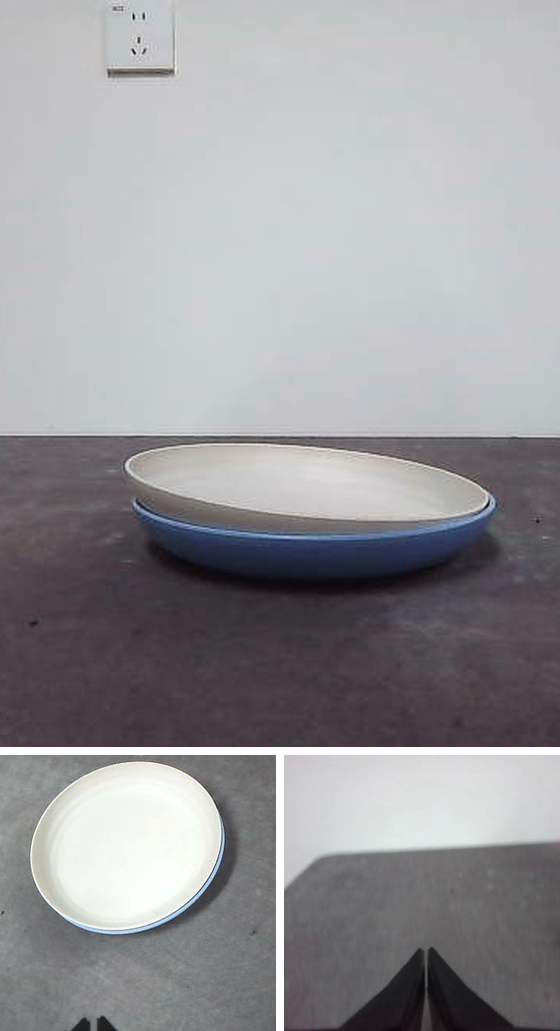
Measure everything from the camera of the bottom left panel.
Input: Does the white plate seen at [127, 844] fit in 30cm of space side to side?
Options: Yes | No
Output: Yes
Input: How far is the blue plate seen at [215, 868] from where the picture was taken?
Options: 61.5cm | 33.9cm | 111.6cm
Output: 33.9cm
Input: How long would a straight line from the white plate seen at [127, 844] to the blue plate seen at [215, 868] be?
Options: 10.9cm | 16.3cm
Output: 10.9cm
